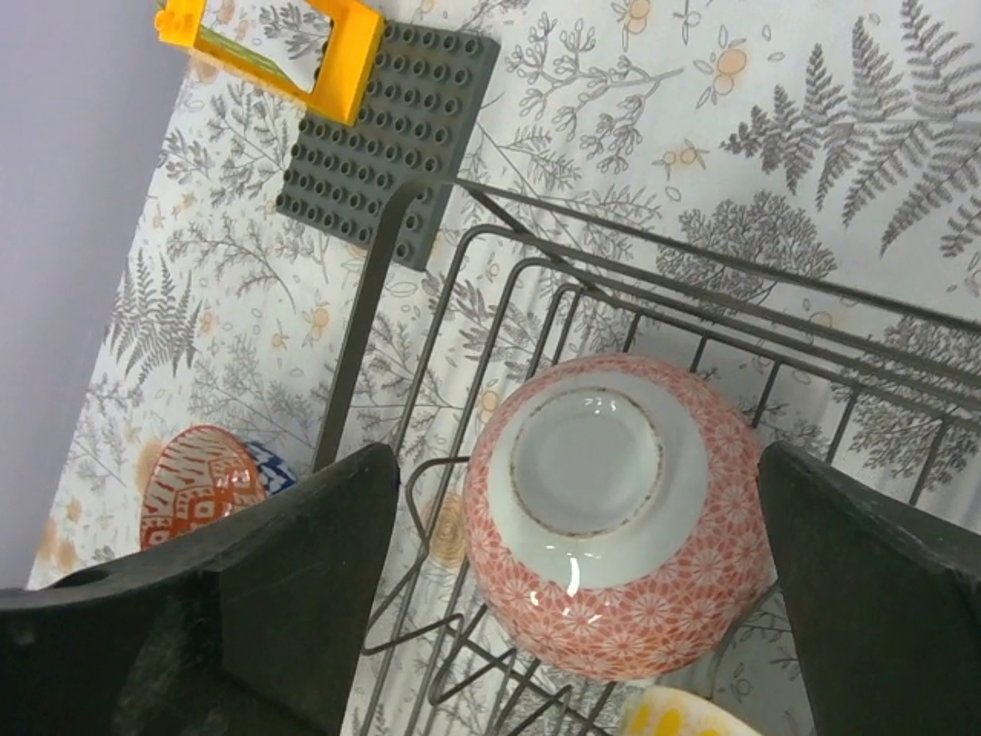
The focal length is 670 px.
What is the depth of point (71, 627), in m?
0.055
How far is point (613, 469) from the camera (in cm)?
19.2
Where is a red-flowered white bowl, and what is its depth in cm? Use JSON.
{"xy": [616, 545], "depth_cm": 18.8}
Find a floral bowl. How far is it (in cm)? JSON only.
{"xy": [207, 483], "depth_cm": 40.2}
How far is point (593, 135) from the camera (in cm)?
31.9
